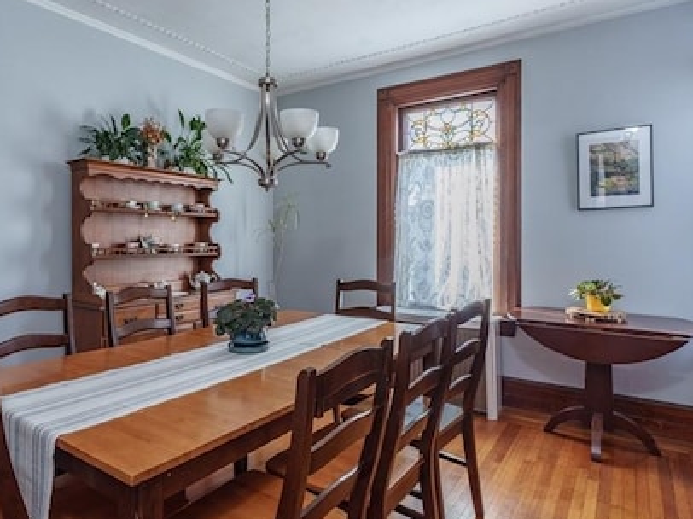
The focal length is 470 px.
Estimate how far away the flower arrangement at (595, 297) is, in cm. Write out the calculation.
Endpoints: (569, 295), (622, 295)
Actual size ~ 30.8 cm
Apparent size = 622 - 569 = 53 px
Distance = focal length * actual size / apparent size = 470 * 30.8 / 53 = 273.1 cm
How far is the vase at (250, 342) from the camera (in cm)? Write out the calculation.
Endpoints: (228, 344), (268, 341)
Actual size ~ 16.4 cm
Apparent size = sqrt((268 - 228)**2 + (344 - 341)**2) = 40 px
Distance = focal length * actual size / apparent size = 470 * 16.4 / 40 = 192.7 cm
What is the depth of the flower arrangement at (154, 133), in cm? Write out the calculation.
Endpoints: (153, 117), (153, 149)
Actual size ~ 21.0 cm
Apparent size = 149 - 117 = 32 px
Distance = focal length * actual size / apparent size = 470 * 21.0 / 32 = 308.4 cm
